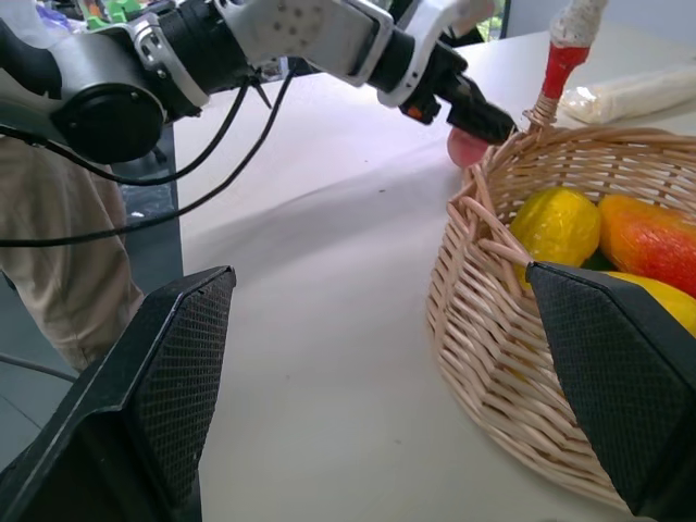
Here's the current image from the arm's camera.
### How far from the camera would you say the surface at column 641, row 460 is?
6.4 cm.

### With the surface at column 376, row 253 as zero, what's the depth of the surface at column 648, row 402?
Estimated -27.5 cm.

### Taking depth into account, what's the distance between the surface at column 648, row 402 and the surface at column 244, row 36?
The distance is about 29.1 cm.

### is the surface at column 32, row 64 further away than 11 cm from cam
yes

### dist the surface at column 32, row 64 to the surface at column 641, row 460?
Somewhere around 31.5 cm.

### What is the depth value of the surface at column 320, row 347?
Roughly 27.4 cm from the viewpoint.

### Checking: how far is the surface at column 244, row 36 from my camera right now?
The depth is 27.6 cm.

